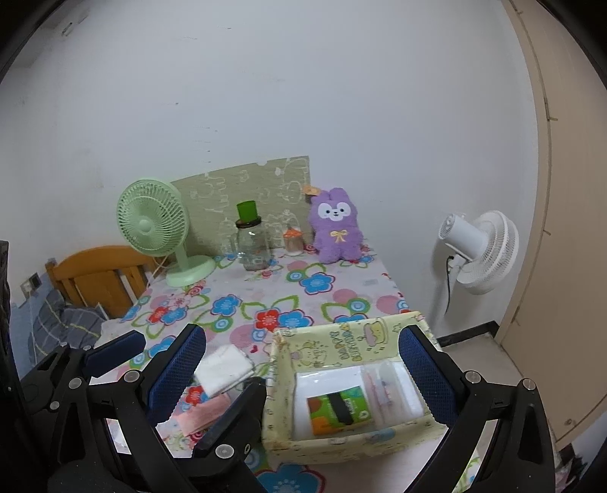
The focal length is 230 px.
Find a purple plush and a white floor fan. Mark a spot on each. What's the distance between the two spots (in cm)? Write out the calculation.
Purple plush: at (338, 238), depth ~ 61.2 cm
White floor fan: at (485, 244), depth ~ 56.0 cm
Gap across the image ~ 47.6 cm
Depth gap = 61.2 - 56.0 = 5.2 cm
Straight-line distance = sqrt(gap across the image**2 + depth gap**2) = sqrt(47.6**2 + 5.2**2) = 47.9 cm
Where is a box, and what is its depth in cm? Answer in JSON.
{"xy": [353, 343], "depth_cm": 29.2}
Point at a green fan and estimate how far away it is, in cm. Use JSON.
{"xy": [150, 211], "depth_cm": 47.1}
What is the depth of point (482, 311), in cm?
98.9
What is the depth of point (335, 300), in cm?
48.7
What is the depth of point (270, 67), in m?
0.51
